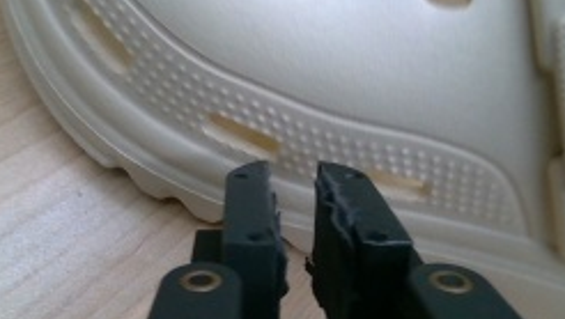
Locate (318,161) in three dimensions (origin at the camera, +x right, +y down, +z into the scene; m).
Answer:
(0.008, 0.001, 0.110)

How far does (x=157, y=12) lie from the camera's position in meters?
0.114

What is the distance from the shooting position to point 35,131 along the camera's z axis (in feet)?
0.425

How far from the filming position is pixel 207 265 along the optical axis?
7.4cm

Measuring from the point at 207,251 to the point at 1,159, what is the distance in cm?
7.3

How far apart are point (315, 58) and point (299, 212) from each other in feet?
0.116

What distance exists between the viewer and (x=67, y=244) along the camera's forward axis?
4.76 inches

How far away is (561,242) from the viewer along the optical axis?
127mm

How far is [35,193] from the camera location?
0.123 metres

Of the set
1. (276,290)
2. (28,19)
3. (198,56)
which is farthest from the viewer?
(28,19)

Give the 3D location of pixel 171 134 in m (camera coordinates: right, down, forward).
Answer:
(-0.026, -0.006, 0.114)

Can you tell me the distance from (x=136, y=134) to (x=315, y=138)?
40 millimetres

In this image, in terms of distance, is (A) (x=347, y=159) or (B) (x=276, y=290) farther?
(A) (x=347, y=159)

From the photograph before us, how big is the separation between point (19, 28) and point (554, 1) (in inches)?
5.04

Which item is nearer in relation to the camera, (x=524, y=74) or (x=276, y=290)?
(x=276, y=290)

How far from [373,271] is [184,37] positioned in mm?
61

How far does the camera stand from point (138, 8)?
11.8cm

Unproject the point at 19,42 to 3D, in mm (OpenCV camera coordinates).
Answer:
(-70, -31, 129)

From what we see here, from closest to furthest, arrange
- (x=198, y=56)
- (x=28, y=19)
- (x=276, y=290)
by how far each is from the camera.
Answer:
(x=276, y=290)
(x=198, y=56)
(x=28, y=19)

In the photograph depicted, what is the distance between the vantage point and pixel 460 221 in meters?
0.121

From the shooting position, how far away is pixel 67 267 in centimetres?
11.8
